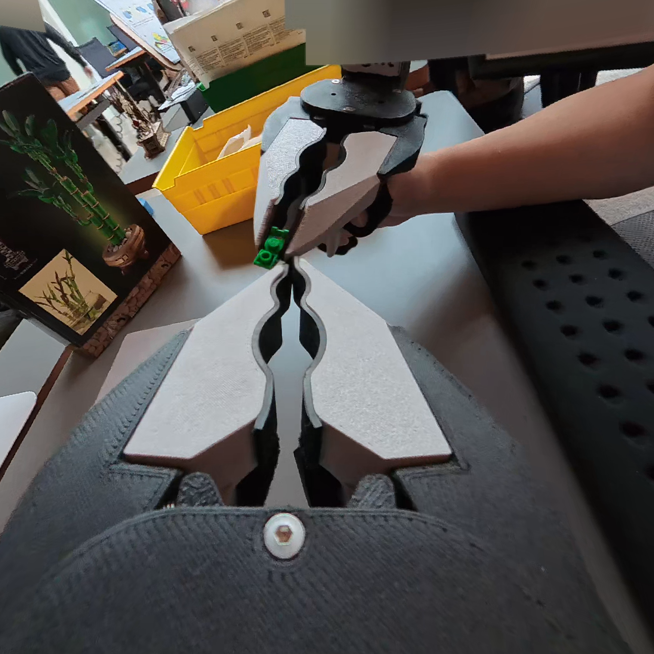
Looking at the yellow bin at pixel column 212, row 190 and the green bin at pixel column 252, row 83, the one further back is the green bin.
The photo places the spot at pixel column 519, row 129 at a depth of 0.285 m.
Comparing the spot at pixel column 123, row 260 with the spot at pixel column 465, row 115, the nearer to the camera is the spot at pixel column 123, row 260.
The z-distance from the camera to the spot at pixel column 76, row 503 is 0.057 m.
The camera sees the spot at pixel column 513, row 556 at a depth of 0.058 m.
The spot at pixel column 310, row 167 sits 0.188 m from the camera.
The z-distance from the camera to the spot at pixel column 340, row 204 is 0.156 m.
